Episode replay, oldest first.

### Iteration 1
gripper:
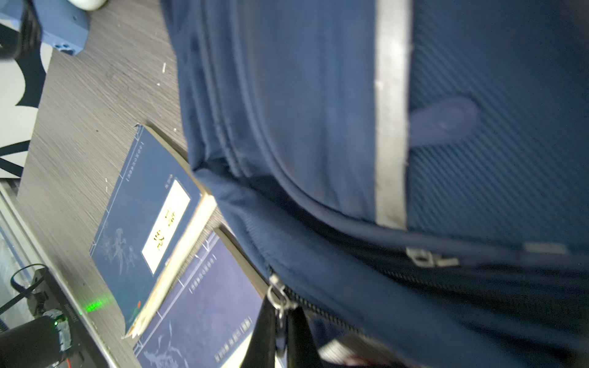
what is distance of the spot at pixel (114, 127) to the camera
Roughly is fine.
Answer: 0.26 m.
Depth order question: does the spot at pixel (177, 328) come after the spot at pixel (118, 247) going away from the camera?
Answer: No.

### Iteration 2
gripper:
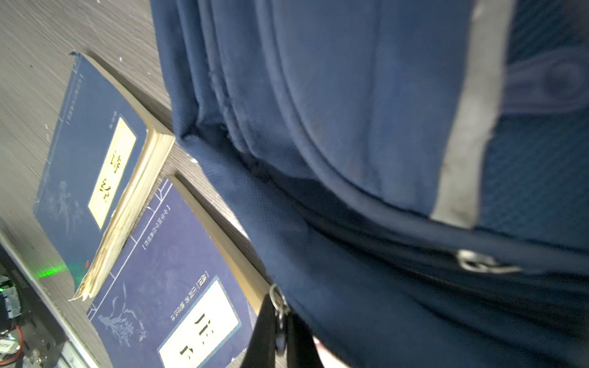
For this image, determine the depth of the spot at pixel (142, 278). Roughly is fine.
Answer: 0.18 m.
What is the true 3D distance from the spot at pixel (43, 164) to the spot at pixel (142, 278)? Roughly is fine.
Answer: 0.19 m.

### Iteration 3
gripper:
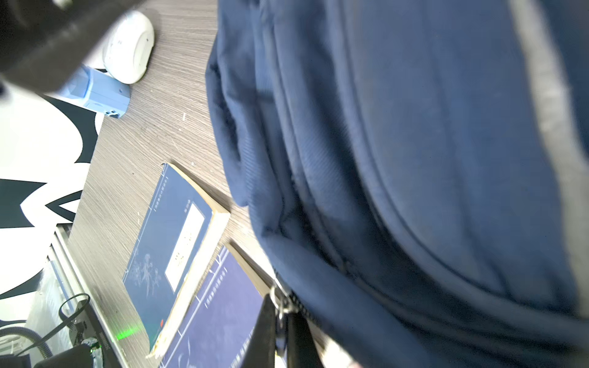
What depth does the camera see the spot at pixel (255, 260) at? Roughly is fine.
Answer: 0.21 m.
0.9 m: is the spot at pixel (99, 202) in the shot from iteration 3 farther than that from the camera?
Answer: No.

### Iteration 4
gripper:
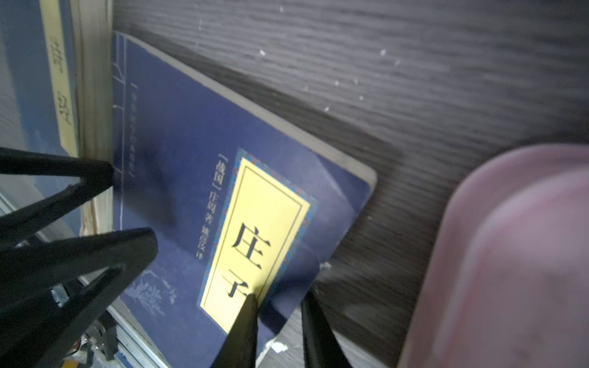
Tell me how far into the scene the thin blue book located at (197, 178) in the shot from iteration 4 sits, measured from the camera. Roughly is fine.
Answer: 0.09 m.
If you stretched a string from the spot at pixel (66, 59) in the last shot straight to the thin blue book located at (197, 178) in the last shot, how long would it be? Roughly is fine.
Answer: 0.09 m.

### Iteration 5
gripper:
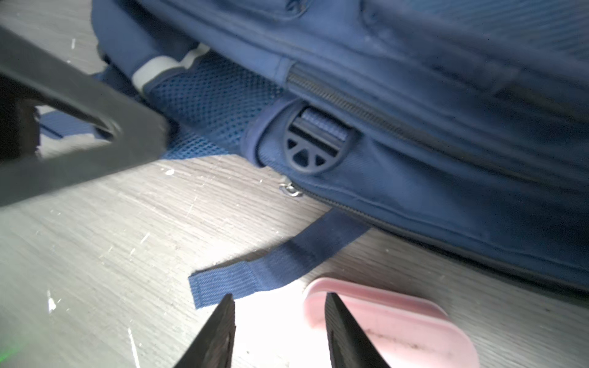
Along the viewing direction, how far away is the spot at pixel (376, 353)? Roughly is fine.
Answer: 0.06 m.
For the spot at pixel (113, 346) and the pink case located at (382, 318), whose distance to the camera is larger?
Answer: The spot at pixel (113, 346).
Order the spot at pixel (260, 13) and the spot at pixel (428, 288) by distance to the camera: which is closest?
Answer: The spot at pixel (260, 13).
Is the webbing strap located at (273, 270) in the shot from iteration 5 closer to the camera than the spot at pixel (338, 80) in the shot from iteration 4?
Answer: No.
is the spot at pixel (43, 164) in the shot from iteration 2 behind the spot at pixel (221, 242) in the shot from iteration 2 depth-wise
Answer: Yes.
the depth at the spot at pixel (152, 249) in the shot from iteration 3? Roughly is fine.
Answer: 0.28 m.
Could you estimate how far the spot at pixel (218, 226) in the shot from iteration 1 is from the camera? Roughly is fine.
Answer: 0.21 m.
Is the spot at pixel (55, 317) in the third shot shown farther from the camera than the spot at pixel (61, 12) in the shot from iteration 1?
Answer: Yes.
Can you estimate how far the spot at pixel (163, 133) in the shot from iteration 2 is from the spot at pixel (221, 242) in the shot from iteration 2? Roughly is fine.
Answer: 0.09 m.
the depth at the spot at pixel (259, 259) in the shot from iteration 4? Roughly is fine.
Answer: 0.09 m.
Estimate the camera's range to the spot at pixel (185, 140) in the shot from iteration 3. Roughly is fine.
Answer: 0.28 m.
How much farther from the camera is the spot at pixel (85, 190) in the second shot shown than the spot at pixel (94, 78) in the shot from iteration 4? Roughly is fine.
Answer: 0.09 m.
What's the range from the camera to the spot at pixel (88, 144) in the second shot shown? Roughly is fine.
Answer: 0.19 m.
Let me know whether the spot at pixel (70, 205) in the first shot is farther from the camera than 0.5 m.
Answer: No.
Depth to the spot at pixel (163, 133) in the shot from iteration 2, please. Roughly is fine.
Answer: 0.16 m.
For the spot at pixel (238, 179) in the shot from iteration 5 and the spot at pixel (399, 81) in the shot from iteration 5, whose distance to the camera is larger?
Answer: The spot at pixel (238, 179) in the shot from iteration 5.
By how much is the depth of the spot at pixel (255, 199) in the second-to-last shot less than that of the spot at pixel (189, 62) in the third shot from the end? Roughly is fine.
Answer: 0.21 m.
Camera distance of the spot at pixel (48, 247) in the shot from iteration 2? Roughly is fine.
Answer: 0.25 m.
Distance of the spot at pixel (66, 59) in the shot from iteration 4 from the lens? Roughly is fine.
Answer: 0.11 m.
